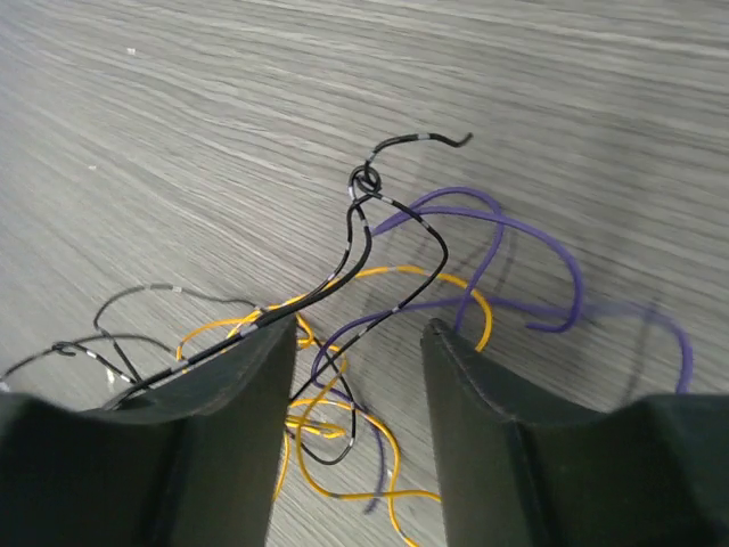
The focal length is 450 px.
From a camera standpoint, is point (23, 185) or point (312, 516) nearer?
point (312, 516)

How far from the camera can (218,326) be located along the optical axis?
0.697ft

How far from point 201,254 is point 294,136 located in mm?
78

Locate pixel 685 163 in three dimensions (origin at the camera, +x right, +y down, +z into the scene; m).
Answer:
(0.080, -0.027, 0.110)

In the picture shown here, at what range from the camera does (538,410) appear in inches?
2.87

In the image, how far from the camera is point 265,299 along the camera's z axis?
7.61 inches

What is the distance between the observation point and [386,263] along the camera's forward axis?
6.28 inches

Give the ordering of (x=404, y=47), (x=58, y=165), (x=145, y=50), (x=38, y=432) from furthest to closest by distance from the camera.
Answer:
(x=58, y=165), (x=145, y=50), (x=404, y=47), (x=38, y=432)

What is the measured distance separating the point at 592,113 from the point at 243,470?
12.4 cm

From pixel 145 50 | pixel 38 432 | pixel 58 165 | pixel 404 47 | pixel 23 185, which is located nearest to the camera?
pixel 38 432

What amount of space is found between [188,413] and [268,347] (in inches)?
1.69

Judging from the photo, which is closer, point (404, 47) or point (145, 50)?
point (404, 47)

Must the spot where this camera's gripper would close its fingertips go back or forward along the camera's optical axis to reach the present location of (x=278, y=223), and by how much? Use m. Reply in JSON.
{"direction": "forward", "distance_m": 0.036}

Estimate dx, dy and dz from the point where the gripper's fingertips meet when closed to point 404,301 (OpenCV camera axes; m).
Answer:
(0.016, -0.008, 0.008)

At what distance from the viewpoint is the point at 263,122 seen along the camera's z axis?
0.184 m

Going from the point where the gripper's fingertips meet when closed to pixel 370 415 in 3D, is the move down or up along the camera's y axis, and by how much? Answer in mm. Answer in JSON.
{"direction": "down", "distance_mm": 36}

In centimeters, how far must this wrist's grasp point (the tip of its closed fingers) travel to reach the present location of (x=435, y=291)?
2.9

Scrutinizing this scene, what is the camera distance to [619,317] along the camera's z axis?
12.2cm

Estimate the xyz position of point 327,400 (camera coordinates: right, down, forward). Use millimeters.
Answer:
(-16, 51, 180)

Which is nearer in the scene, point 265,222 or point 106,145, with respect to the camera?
point 265,222

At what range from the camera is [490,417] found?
71 millimetres

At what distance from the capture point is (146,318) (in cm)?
24.4

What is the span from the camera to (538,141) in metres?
0.129

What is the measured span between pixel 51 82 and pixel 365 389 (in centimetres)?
27.5

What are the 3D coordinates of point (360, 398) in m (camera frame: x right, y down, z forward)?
(-0.002, 0.048, 0.172)

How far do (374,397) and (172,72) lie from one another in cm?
17.7

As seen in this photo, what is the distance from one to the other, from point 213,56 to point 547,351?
0.182m
